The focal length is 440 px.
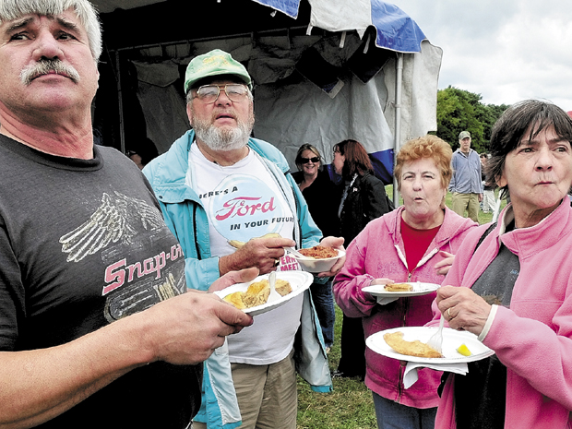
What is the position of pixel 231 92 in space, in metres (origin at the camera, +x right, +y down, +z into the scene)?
(-0.34, -0.75, 2.72)

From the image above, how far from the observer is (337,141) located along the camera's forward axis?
616cm

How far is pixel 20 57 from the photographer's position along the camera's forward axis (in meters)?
1.33

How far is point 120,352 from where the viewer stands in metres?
1.02

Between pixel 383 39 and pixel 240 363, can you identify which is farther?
pixel 383 39

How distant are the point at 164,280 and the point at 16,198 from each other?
21.1 inches

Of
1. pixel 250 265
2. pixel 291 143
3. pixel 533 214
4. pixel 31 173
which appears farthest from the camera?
pixel 291 143

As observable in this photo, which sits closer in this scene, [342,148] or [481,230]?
[481,230]

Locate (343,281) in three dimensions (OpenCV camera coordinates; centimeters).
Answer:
(39, 45, 293)

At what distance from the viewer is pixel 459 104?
197 ft

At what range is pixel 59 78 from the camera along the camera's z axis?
137cm

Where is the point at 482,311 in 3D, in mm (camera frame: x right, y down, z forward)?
(666, 327, 1471)

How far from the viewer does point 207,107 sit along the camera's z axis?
2.69m

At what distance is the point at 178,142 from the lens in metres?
2.72

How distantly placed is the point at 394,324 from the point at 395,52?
384cm

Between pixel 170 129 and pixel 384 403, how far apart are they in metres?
5.68

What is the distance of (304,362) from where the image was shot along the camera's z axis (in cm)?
281

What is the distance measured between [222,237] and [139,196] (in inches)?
35.3

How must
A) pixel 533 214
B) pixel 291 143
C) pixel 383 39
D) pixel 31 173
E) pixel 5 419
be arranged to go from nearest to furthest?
pixel 5 419
pixel 31 173
pixel 533 214
pixel 383 39
pixel 291 143

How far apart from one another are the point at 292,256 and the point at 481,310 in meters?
1.35

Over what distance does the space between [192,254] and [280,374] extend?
91 cm

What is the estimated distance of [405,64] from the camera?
5439 mm

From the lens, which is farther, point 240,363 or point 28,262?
point 240,363
